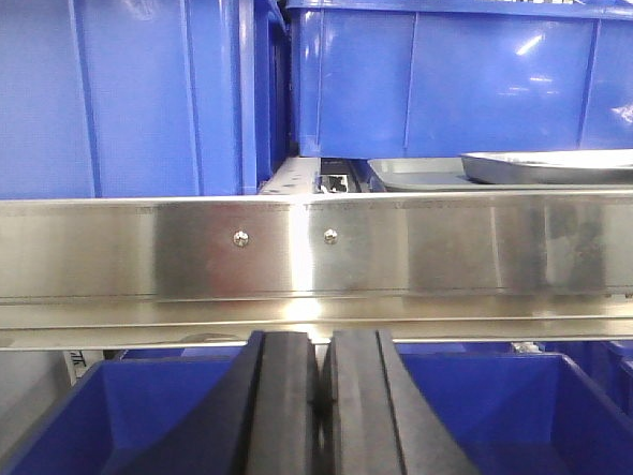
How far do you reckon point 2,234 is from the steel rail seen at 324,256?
Taking depth into account, point 2,234 and the steel rail seen at 324,256 are 7.9 in apart.
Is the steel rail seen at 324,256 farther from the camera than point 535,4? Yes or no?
no
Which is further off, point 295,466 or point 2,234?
When point 295,466 and point 2,234 are compared by camera distance, the farther is point 2,234.
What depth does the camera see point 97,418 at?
The estimated depth of point 97,418 from the camera is 33.6 in.
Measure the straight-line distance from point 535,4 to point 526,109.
The direct distance between point 535,4 and point 526,109 works out to 4.2 in.
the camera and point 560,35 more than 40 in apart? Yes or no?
no
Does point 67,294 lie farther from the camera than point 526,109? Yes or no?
no
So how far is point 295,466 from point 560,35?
The distance of point 295,466 from point 560,35 is about 23.6 in.
